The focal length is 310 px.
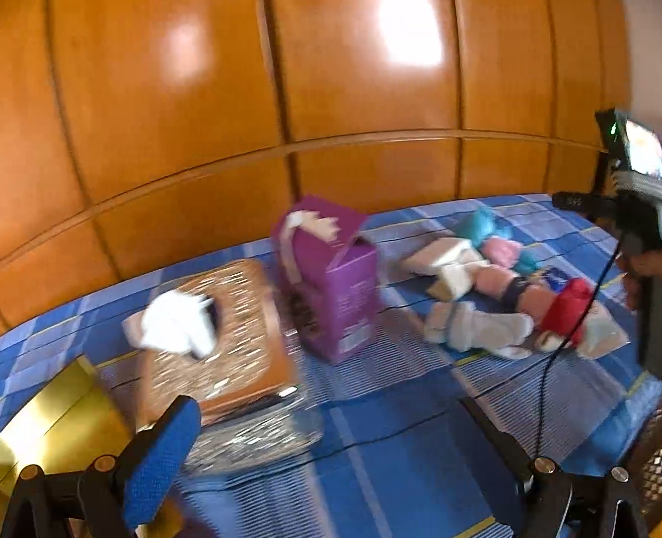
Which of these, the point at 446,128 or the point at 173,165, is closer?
the point at 173,165

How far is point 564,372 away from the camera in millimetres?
259

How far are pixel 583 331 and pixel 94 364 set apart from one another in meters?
0.633

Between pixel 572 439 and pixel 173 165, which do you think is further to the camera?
pixel 173 165

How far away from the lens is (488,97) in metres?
0.577

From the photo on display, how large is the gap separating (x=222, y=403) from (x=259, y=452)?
0.060 meters

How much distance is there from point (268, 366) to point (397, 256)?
33.5cm

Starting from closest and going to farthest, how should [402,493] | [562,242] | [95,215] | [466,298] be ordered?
[402,493]
[466,298]
[95,215]
[562,242]

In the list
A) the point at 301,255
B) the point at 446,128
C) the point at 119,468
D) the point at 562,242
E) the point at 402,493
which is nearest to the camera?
the point at 119,468

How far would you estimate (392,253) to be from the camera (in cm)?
48.9

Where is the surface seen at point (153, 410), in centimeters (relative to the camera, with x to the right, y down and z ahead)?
(-12.0, 9.2, 16.7)

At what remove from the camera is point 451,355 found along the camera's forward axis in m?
0.306

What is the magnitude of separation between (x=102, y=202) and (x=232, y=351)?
454 mm

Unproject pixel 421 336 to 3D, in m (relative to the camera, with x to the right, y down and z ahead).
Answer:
(0.103, 0.075, 0.335)

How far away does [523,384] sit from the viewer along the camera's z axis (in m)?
0.258

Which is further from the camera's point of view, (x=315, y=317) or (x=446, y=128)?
(x=446, y=128)

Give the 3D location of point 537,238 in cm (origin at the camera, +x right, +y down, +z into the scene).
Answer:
(41.0, -7.4, 51.6)

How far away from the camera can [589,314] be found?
0.897 feet

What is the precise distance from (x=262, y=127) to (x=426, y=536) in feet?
1.900

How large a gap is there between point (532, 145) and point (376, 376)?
798mm

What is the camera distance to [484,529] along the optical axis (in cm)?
14.8

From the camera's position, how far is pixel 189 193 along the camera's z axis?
496 millimetres

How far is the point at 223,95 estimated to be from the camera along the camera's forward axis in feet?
1.419
